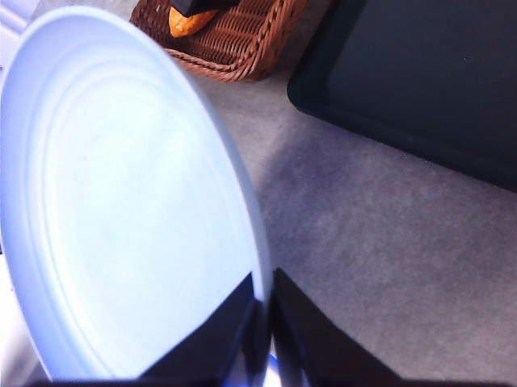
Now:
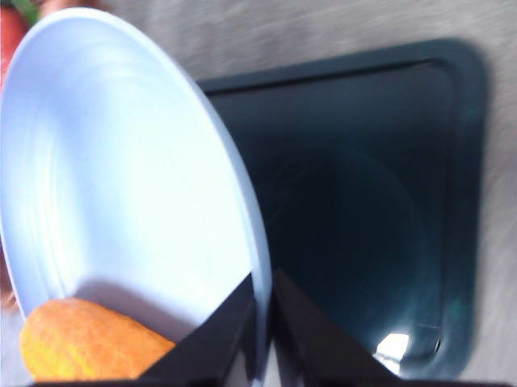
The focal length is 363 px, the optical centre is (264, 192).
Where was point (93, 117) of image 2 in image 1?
out of view
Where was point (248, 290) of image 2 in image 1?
on the gripper
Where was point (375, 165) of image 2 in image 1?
out of view
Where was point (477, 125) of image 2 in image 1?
out of view
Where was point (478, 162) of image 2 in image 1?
out of view
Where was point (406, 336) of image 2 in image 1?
out of view
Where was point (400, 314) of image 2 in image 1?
out of view
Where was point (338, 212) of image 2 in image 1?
out of view
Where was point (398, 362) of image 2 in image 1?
out of view
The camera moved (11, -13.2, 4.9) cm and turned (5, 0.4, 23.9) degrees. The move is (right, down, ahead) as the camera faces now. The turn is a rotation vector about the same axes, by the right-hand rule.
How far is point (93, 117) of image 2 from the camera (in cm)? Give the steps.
In image 1: out of view, so can't triangulate
Estimated depth ~ 18.4 cm
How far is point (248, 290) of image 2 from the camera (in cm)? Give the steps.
In image 1: it moves with the camera, so can't triangulate
Estimated depth ~ 10.1 cm
